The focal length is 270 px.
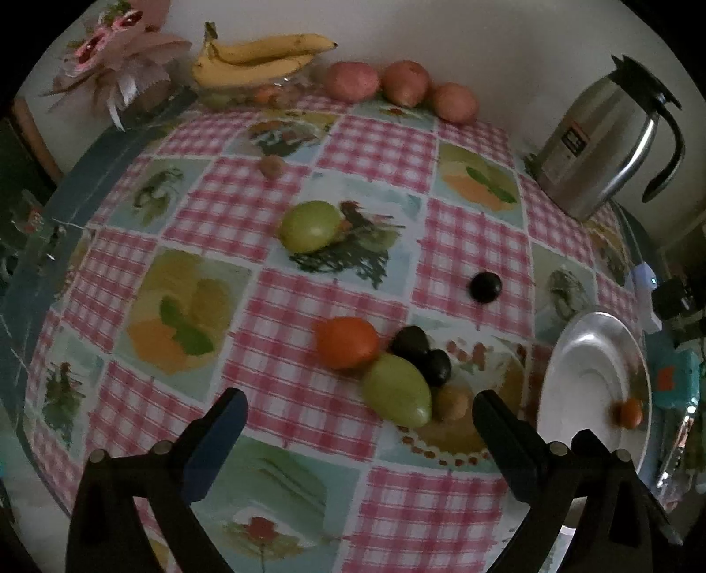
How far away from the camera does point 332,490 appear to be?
0.159m

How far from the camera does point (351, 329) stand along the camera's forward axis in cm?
16.6

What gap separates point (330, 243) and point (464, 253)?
122 millimetres

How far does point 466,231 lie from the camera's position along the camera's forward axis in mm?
243

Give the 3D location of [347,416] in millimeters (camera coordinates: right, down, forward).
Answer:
(-7, 74, 179)

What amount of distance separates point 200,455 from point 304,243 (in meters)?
0.162

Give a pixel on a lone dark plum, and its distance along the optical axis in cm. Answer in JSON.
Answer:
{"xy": [486, 287], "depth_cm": 20.3}

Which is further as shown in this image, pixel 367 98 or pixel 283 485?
pixel 367 98

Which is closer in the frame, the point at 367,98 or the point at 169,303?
the point at 169,303

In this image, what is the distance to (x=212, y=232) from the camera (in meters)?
0.219

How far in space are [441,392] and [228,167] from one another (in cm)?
30.5

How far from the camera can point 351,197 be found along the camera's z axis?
0.244 metres

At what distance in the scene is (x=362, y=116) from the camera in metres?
0.297

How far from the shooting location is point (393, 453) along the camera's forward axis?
0.173m

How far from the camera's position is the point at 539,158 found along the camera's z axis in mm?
287

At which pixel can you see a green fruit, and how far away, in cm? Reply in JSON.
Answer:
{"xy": [397, 390], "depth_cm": 15.6}

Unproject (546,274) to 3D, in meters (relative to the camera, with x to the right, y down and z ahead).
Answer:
(0.202, -0.039, 0.238)

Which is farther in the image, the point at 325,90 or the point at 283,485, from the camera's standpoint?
the point at 325,90

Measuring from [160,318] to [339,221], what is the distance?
0.175 meters
